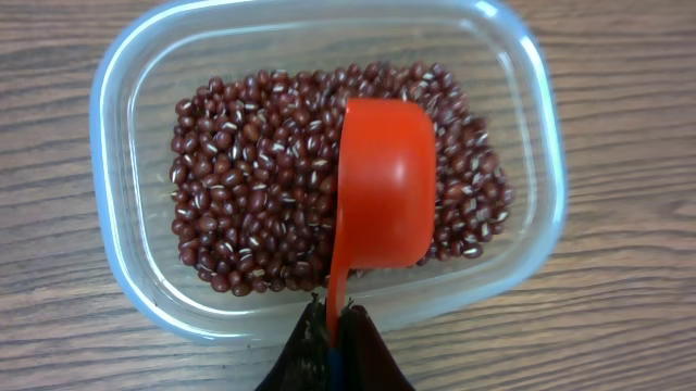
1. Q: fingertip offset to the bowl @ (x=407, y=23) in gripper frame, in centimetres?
right 3.5, up 7.6, forward 15.3
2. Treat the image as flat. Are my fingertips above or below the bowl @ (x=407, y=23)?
below
